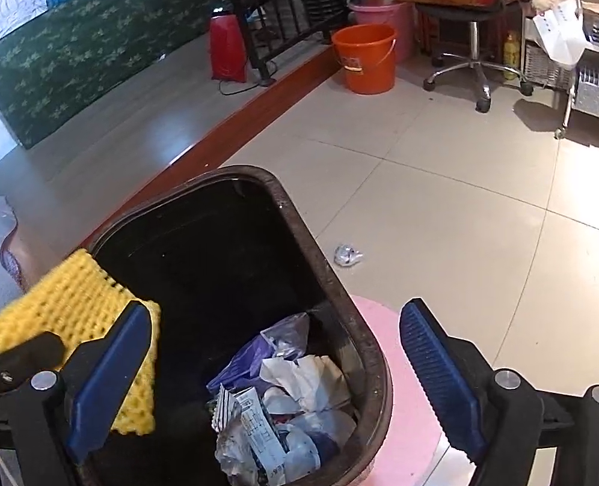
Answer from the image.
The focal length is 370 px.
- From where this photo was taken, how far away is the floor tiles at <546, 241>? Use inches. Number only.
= 33.2
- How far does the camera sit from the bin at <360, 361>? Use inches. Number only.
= 7.7
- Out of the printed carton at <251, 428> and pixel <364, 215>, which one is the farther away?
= pixel <364, 215>
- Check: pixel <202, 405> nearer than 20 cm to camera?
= No.
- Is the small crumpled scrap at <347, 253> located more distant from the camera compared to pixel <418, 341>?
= Yes.
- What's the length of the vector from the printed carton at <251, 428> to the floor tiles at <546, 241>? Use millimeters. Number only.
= 900
